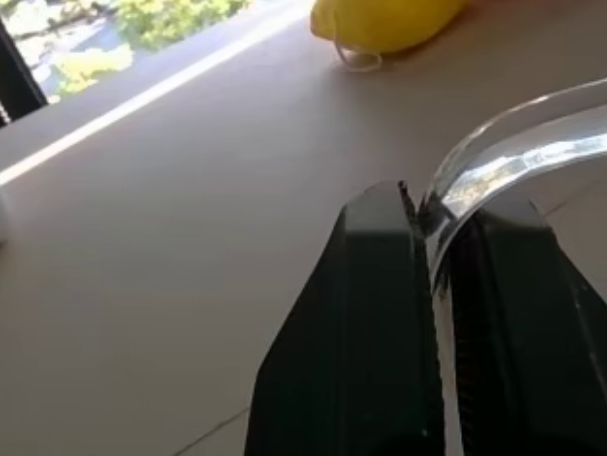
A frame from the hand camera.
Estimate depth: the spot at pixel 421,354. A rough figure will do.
7 centimetres

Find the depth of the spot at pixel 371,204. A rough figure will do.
9 centimetres

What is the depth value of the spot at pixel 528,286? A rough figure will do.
7 centimetres

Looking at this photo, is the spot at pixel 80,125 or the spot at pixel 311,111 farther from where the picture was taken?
the spot at pixel 80,125

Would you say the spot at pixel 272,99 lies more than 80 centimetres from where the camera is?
no

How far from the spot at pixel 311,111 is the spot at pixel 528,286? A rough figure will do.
30 centimetres

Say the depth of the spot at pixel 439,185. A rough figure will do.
9 centimetres

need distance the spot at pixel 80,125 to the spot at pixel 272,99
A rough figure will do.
25 centimetres

